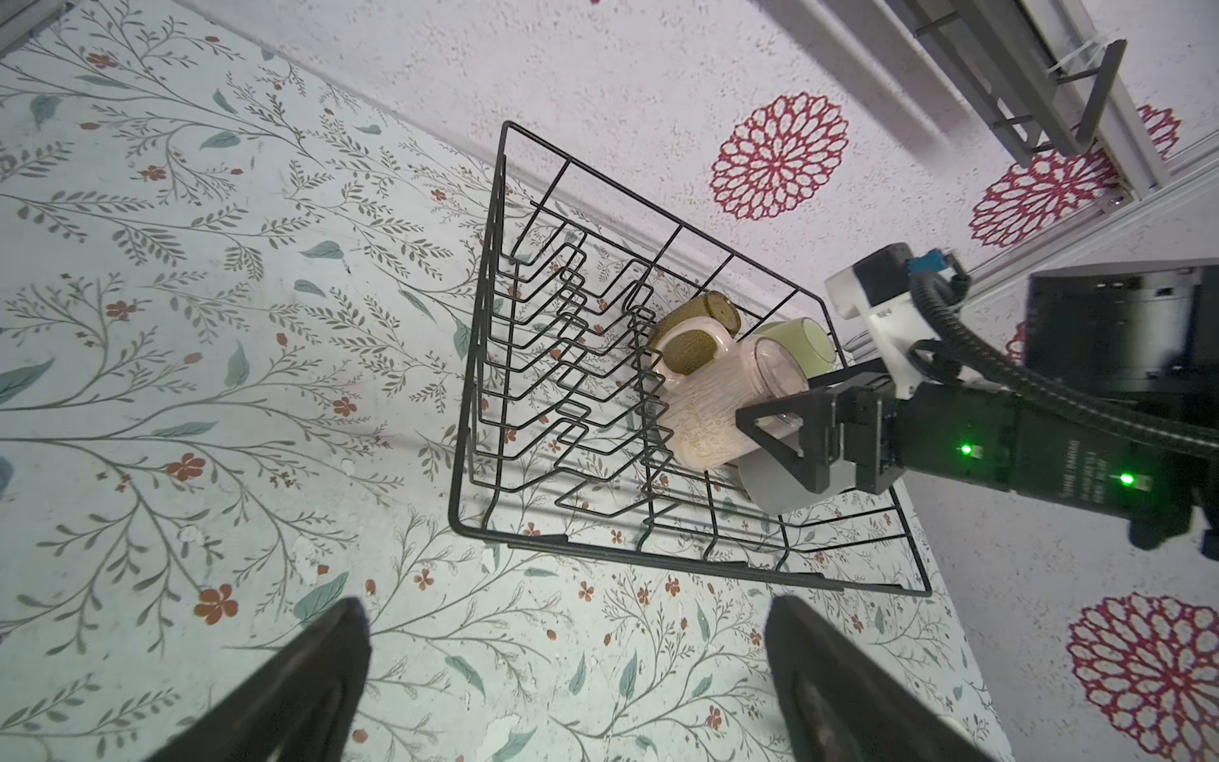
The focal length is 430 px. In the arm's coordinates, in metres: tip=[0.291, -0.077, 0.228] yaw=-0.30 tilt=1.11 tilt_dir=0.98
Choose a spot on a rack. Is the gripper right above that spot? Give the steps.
Rack: at (569, 480)
Spot straight below the gripper: (383, 653)
Offset right in the image ~ 0.129 m
Offset up in the image ~ 0.125 m
Image right, in the arm's axes = (cos(yaw), sin(yaw)) = (cos(-0.30), sin(-0.30)) = (0.955, -0.296)
Image up, in the arm's axes = (-sin(yaw), cos(yaw)) = (0.296, 0.955)
Move = offset right * image right + offset up * image up = 0.129 * (0.955, -0.296) + 0.125 * (0.296, 0.955) = (0.160, 0.081) m
Goal = tip + move = (0.291, -0.077) + (0.160, 0.081) = (0.451, 0.004) m
Distance to move = sqrt(0.160**2 + 0.081**2) = 0.179 m
Lined up (within 0.02 m)? 0.179 >= 0.02, so no
